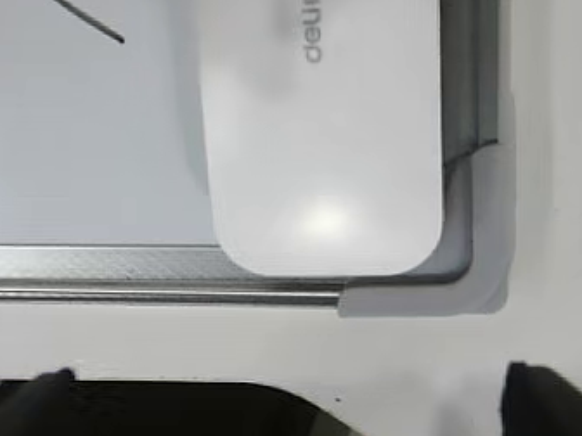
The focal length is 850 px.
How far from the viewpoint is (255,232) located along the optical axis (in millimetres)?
219

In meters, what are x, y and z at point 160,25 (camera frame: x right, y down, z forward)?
(-0.037, -0.055, 0.244)

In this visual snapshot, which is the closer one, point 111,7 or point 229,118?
point 229,118

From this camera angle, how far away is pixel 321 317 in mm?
258

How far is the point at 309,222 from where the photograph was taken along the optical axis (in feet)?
0.709

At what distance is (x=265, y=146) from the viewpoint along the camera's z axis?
212mm

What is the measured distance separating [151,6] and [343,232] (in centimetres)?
8.8

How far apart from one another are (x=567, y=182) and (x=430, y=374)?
6.9cm

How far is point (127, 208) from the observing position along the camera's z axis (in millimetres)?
254

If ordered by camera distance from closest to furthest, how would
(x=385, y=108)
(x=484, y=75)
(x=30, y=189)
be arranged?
(x=385, y=108) → (x=484, y=75) → (x=30, y=189)

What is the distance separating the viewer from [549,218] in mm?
241

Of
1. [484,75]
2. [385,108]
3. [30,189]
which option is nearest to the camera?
[385,108]

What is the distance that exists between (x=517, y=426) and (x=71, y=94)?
0.182m

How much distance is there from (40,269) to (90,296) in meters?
0.018

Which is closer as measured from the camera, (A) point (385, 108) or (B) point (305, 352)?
(A) point (385, 108)

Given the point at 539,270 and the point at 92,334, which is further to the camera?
the point at 92,334

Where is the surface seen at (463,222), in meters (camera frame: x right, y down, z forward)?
(0.047, 0.001, 0.231)

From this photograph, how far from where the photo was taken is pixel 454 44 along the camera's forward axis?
0.747 ft

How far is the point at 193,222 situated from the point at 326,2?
80mm

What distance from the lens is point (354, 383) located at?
26.0 cm

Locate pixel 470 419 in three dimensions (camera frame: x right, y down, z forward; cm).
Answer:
(5.4, 6.1, 25.5)

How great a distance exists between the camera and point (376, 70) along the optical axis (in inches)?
8.02

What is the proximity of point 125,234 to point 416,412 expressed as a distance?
104 millimetres
